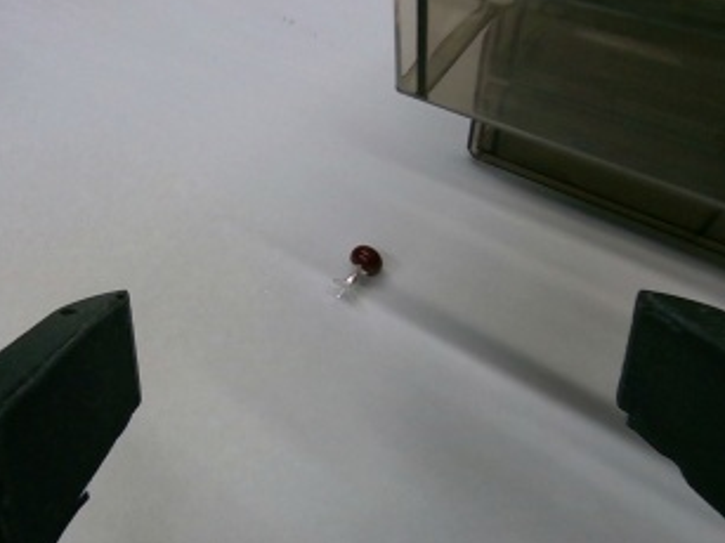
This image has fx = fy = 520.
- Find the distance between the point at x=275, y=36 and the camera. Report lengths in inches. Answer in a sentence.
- The point at x=275, y=36 appears at a camera distance of 10.1 in.
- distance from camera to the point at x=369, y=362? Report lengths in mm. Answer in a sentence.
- Looking through the camera, the point at x=369, y=362 is about 159 mm away.
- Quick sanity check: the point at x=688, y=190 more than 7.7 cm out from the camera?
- yes
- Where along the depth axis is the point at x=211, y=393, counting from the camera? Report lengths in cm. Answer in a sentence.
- The distance from the camera to the point at x=211, y=393 is 15.6 cm.
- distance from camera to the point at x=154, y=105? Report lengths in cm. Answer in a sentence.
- The point at x=154, y=105 has a depth from the camera of 23.4 cm.
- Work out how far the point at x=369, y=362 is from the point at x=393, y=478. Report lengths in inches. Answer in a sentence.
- The direct distance between the point at x=369, y=362 and the point at x=393, y=478 works out to 1.4 in.
